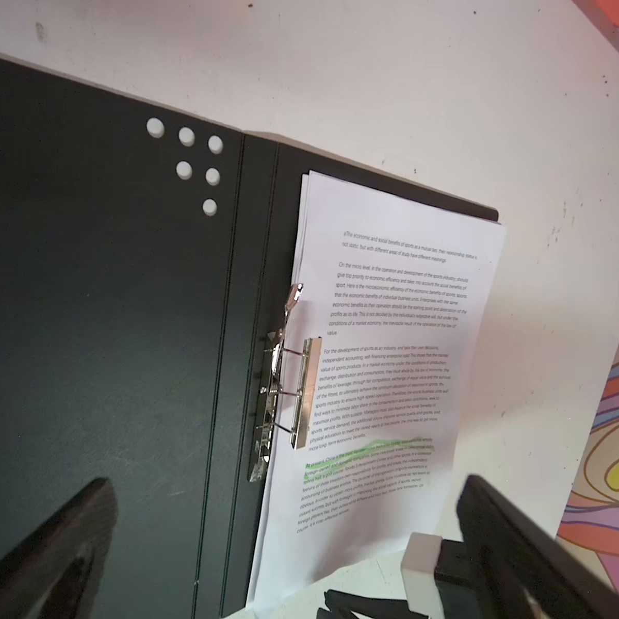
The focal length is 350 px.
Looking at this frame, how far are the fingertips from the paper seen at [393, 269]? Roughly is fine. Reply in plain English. Looks like 21 centimeters.
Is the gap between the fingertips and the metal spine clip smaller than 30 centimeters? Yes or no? Yes
